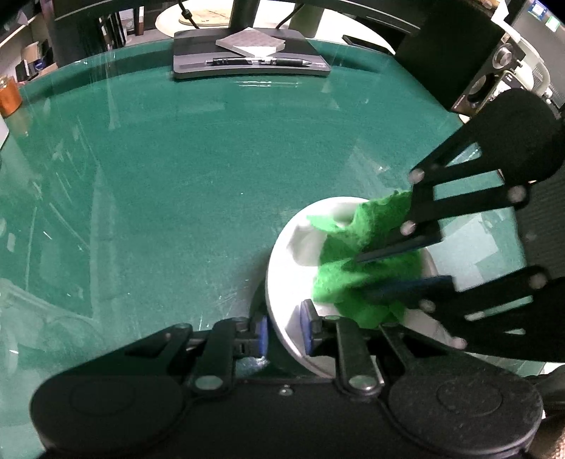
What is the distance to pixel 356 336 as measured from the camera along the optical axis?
0.274 feet

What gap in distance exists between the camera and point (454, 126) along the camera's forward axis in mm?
396

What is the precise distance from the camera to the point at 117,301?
0.158 meters

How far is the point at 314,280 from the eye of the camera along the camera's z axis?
17.0 cm

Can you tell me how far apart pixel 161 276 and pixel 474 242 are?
34.1 centimetres

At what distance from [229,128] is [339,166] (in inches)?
4.75

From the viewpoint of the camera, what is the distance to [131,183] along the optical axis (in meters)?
0.198

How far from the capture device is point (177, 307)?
16.8cm

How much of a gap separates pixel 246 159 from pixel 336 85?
0.718 feet

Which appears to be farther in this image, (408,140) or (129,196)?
(408,140)

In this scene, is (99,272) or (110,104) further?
(110,104)

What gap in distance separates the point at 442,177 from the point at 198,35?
0.417 metres

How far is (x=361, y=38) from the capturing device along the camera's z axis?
2.065 feet

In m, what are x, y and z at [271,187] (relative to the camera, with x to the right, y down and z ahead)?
(-0.013, -0.049, 0.228)

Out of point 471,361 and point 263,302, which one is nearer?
point 471,361

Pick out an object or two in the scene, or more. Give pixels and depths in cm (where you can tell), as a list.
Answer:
- crumpled green cloth [360, 254]
- bowl [282, 282]
- dark tray [253, 70]: 29.6 cm
- table [176, 176]: 21.1 cm

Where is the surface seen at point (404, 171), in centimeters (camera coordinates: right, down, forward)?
(14.1, -8.7, 28.4)

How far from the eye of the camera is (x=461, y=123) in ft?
1.358
